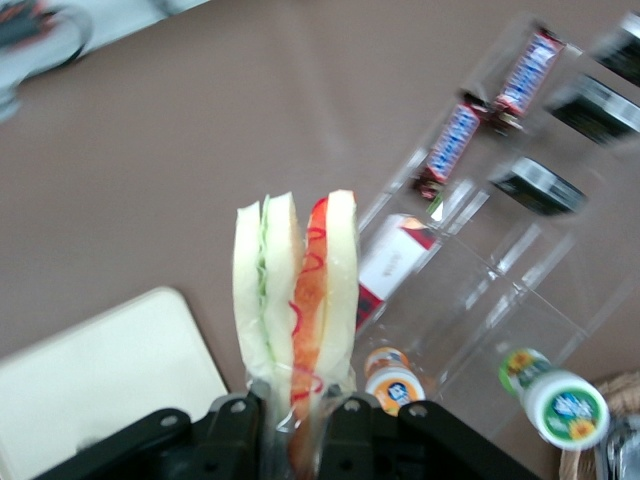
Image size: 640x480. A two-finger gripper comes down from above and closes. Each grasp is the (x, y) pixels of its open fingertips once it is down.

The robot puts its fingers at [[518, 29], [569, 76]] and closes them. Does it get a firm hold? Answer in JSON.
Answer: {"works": false, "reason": "off_balance"}

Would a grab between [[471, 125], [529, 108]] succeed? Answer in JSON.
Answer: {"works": false, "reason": "finger_hits_object"}

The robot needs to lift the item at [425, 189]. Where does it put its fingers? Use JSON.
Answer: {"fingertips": [[452, 94], [502, 143]]}

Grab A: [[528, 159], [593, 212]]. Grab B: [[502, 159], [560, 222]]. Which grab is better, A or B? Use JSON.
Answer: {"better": "B", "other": "finger_hits_object"}

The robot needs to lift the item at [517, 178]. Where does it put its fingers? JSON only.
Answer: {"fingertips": [[519, 212], [549, 166]]}

